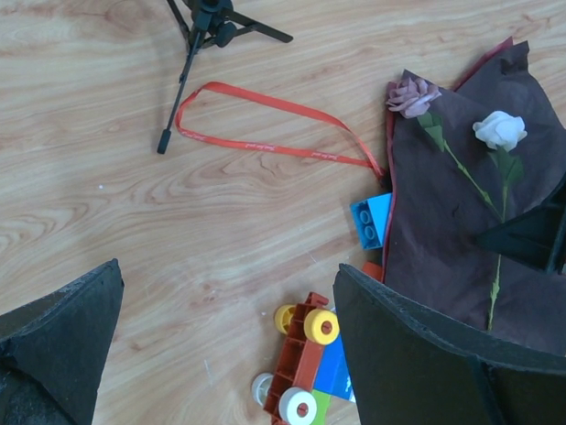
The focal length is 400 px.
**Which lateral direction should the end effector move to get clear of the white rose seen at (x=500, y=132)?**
left

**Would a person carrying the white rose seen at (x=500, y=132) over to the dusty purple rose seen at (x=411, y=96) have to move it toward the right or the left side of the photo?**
left

